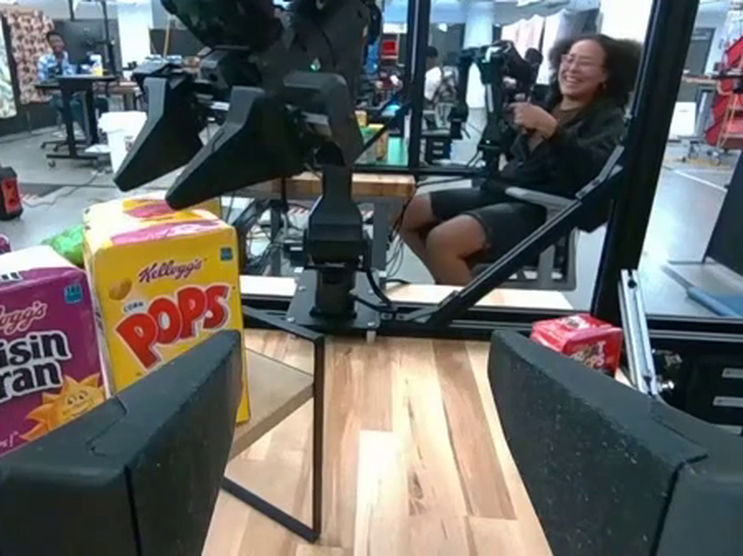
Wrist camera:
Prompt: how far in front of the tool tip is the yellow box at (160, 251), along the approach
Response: 16.2 centimeters

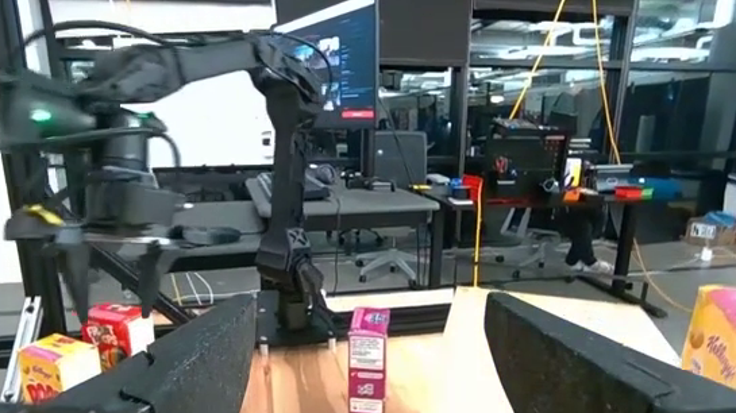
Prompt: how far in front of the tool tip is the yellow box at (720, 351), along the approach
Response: 5.4 centimeters

